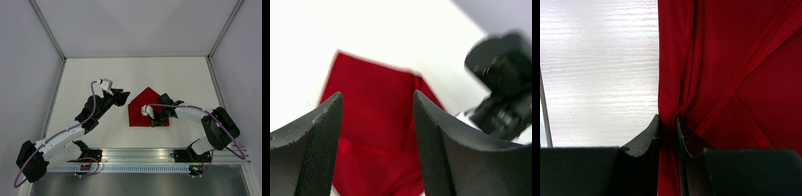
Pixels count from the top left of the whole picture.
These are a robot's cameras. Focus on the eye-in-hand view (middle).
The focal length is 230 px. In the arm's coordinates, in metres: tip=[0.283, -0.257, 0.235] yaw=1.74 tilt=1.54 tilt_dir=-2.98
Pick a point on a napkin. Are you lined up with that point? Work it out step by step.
Napkin: pixel (375, 113)
Spot straight below the gripper: (329, 175)
Error right in the picture ≈ 0.068 m
Error up in the picture ≈ 0.108 m
Picture right, in the arm's axes = (cos(yaw), sin(yaw)) = (cos(1.74), sin(1.74)) = (-0.168, 0.986)
Picture up, in the arm's axes = (-sin(yaw), cos(yaw)) = (-0.986, -0.168)
Move = error right · picture right + error up · picture up = 0.068 · (-0.168, 0.986) + 0.108 · (-0.986, -0.168) = (-0.118, 0.049) m
Target = tip + move = (0.283, -0.257) + (-0.118, 0.049) = (0.165, -0.208) m
Distance to move = √((-0.118)² + 0.049²) = 0.128 m
Lined up (within 0.02 m)? 0.128 ≥ 0.02, so no
